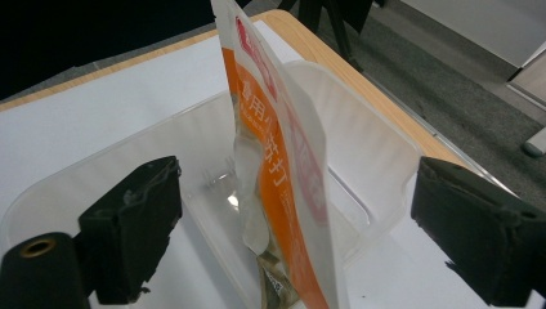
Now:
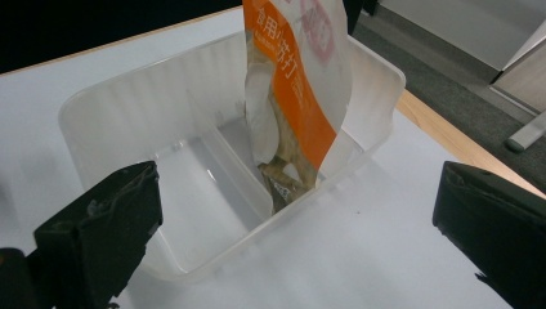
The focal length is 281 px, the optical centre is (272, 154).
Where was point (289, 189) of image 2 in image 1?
[282, 284]
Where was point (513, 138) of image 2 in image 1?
[530, 142]
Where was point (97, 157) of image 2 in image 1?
hidden
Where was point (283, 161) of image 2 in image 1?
[275, 258]
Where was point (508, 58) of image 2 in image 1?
[528, 54]
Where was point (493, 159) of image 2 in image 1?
hidden
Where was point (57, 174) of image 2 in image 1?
hidden
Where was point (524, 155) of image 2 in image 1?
[543, 159]
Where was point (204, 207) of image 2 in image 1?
[188, 291]
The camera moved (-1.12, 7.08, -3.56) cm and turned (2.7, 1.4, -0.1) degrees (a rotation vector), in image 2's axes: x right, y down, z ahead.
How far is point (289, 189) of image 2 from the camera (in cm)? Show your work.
Same point in image 1: (282, 284)
Lens distortion: small
Corrected for the turn = (282, 284) rotated by (-2.7, -1.4, 0.1) degrees = (275, 300)
Disparity in y = 300 − 189 = 111 px
Pixels from centre = 300 − 154 = 146 px
Depth = (focal length × move down − pixels from centre × move ahead) ÷ disparity = (281 × 7.08 − 146 × (-3.56)) ÷ 111 = (1989.48 − (-519.76)) ÷ 111 = 2509.24 ÷ 111 = 22.6 cm
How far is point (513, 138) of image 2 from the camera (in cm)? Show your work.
Same point in image 1: (530, 142)
Lens distortion: small
Corrected for the turn = (530, 142) rotated by (-2.7, -1.4, 0.1) degrees = (517, 156)
Disparity in y = 156 − 138 = 18 px
Pixels from centre = 156 − 154 = 2 px
Depth = (focal length × move down − pixels from centre × move ahead) ÷ disparity = (281 × 7.08 − 2 × (-3.56)) ÷ 18 = (1989.48 − (-7.12)) ÷ 18 = 1996.6 ÷ 18 = 110.9 cm
